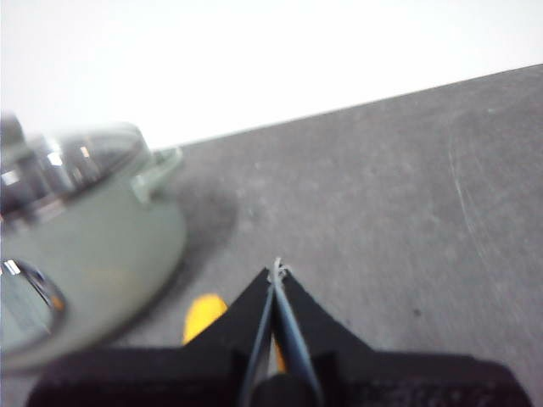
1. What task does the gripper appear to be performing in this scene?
The gripper appears to be reaching for or handling a yellow object beside a pot.
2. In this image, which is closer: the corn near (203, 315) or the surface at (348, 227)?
the corn near (203, 315)
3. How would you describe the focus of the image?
The image is somewhat soft, and the pot on the left appears blurred.
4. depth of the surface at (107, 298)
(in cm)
31.9 centimetres
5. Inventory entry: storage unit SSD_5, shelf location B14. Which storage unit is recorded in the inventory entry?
SSD_5
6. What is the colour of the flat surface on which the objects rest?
Dark grey
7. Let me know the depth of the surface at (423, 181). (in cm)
44.1 centimetres
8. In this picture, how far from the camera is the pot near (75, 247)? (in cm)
29.6 centimetres
